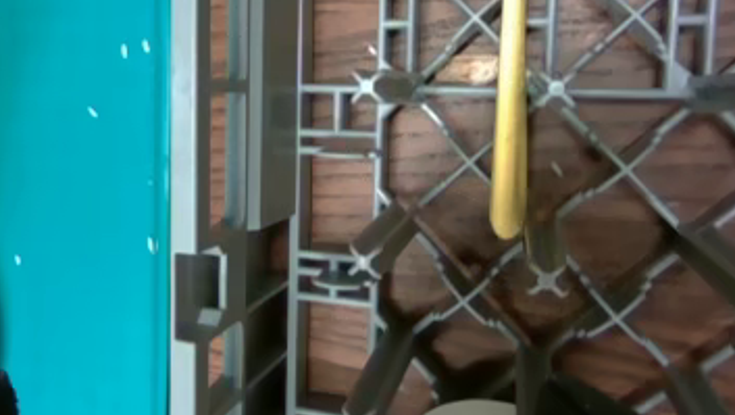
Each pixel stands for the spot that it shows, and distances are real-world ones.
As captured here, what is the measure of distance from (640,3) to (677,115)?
4.4 cm

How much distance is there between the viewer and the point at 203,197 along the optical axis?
0.21 m

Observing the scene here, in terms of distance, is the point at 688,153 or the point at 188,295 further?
the point at 688,153

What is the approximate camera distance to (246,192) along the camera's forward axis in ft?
0.81

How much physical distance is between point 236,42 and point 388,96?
6.7 centimetres

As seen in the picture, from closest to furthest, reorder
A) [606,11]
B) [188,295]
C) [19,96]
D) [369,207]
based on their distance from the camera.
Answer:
[188,295]
[606,11]
[369,207]
[19,96]

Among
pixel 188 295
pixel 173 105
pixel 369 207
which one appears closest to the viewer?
pixel 173 105

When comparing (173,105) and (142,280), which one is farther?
(142,280)

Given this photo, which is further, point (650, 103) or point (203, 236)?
point (650, 103)

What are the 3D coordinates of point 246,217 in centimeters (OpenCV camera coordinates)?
(-4.5, 0.4, 24.9)

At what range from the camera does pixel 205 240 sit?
0.22 meters

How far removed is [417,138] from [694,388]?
0.13 meters

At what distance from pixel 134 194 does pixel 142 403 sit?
0.354 ft

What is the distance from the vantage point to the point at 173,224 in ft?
0.69

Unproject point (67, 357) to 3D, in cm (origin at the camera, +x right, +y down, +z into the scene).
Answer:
(-16.0, 8.0, 34.7)

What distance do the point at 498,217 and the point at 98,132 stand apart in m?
0.20

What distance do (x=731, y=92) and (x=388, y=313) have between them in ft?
0.50

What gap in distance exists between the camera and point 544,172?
0.921ft

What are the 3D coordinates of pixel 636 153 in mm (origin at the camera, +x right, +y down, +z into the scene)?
(94, -20, 254)

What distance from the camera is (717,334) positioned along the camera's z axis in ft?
0.91

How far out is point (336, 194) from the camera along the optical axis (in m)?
0.30

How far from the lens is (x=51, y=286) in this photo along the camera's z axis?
0.34m

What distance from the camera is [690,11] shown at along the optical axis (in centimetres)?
25.6
